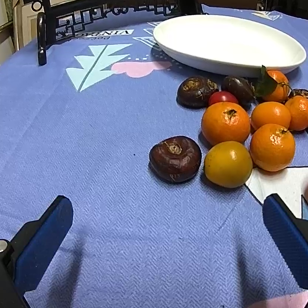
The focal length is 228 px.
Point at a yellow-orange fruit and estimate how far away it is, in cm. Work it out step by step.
Location: (228, 164)
Edge pixels: (220, 186), (236, 141)
Size in pixels = √((236 - 220)² + (186 - 141)²) = 48 px
True size ≈ 3.5 cm
Depth = focal length × true size / size in pixels = 228 × 3.5 / 48 = 16.6 cm
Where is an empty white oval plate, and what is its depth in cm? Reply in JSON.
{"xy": [228, 43], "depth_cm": 38.5}
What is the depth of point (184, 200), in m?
0.17
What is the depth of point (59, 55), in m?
0.38
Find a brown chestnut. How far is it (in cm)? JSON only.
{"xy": [175, 159], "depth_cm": 17.4}
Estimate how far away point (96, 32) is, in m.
0.47
